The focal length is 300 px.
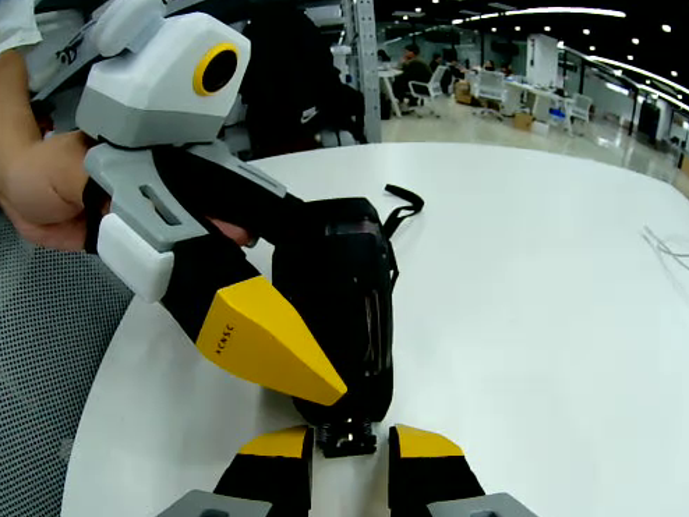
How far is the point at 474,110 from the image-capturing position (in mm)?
3667

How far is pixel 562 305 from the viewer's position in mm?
165

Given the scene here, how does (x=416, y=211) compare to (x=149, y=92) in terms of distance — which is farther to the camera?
(x=416, y=211)

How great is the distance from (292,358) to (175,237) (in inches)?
2.15

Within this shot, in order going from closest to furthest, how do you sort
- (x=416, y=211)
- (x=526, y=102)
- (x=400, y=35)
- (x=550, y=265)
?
(x=550, y=265)
(x=416, y=211)
(x=526, y=102)
(x=400, y=35)

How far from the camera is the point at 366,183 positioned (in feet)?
1.150

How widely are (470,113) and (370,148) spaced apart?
4.064 meters

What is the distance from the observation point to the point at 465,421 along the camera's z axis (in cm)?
12.1

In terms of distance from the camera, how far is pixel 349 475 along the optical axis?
0.108 metres

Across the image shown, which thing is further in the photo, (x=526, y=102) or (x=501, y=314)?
(x=526, y=102)

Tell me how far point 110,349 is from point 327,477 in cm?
19.7

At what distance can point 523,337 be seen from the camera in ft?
0.498

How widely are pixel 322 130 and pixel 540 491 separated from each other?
103.9cm

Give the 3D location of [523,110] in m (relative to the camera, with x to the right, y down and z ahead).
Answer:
(2.548, -2.193, 3.303)

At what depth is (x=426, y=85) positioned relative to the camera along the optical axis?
144.69 inches

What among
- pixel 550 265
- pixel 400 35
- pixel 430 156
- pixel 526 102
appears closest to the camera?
pixel 550 265

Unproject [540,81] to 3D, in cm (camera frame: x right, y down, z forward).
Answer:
(324.8, -308.0, 349.9)

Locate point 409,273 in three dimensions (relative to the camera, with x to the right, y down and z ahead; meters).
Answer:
(0.047, 0.011, 0.210)

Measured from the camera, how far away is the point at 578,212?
0.259m

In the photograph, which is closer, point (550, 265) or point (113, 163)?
point (113, 163)

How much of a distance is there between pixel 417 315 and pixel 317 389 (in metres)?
0.107

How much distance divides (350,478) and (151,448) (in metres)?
0.114

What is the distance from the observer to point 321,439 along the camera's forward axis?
4.44 inches
